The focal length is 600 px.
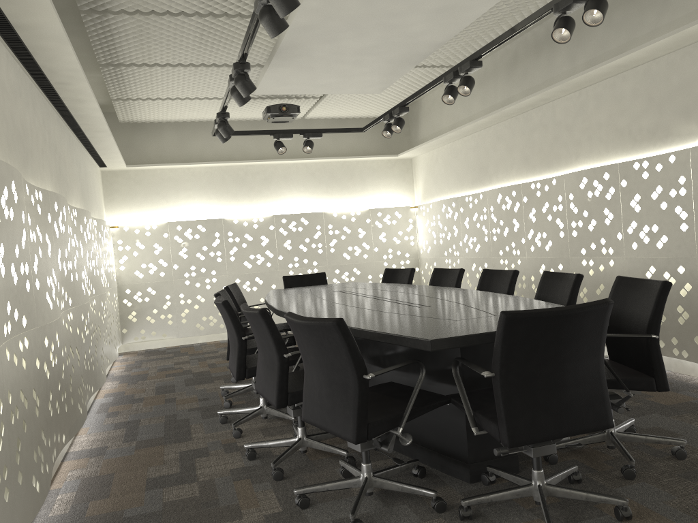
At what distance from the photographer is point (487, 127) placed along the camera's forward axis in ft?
19.2

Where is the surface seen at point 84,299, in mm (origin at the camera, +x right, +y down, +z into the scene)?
(-1723, 247, 3942)

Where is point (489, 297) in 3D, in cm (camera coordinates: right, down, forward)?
(75, 19, 323)

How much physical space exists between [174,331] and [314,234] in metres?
1.96

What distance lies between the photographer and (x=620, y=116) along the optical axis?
13.8 ft

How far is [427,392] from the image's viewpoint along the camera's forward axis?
241 centimetres

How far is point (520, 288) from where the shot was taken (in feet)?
17.9

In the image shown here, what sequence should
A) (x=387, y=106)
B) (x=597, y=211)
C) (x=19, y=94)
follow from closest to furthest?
1. (x=19, y=94)
2. (x=597, y=211)
3. (x=387, y=106)

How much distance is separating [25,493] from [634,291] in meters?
2.55

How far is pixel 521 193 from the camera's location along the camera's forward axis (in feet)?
17.4

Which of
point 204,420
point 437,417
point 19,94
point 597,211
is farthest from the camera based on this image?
point 597,211

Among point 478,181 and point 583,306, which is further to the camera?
point 478,181

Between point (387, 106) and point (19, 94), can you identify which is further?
point (387, 106)

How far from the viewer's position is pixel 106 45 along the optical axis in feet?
13.6

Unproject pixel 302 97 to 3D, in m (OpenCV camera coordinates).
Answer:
(-0.47, -1.65, 6.06)

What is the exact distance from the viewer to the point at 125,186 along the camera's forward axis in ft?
22.1

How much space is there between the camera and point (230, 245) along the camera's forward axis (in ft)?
22.7

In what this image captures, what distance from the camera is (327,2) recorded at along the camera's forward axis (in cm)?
286

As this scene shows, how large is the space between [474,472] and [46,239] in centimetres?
228

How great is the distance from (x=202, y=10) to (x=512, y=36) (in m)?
1.86

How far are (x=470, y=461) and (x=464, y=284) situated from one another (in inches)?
163

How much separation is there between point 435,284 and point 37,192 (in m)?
2.90

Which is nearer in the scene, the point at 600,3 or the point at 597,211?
the point at 600,3
